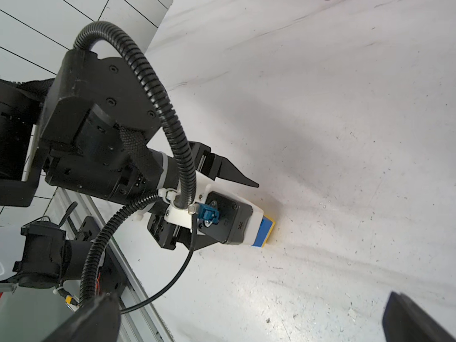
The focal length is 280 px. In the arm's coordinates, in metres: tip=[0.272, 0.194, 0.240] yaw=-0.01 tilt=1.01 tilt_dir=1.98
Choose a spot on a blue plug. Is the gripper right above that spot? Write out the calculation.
Blue plug: pixel (209, 214)
Going straight down, the gripper lands at: (379, 297)
Error right in the image ~ -0.089 m
Error up in the image ~ 0.054 m
Image right, in the arm's axes = (cos(yaw), sin(yaw)) = (cos(-0.01), sin(-0.01)) = (1.000, -0.010)
Image up, in the arm's axes = (-sin(yaw), cos(yaw)) = (0.010, 1.000)
Move = error right * image right + error up * image up = -0.089 * (1.000, -0.010) + 0.054 * (0.010, 1.000) = (-0.088, 0.055) m
New position = tip + move = (0.272, 0.194) + (-0.088, 0.055) = (0.184, 0.249) m
Distance to move = sqrt((-0.088)**2 + 0.055**2) = 0.104 m
Lined up (within 0.02 m)? 0.104 >= 0.02, so no
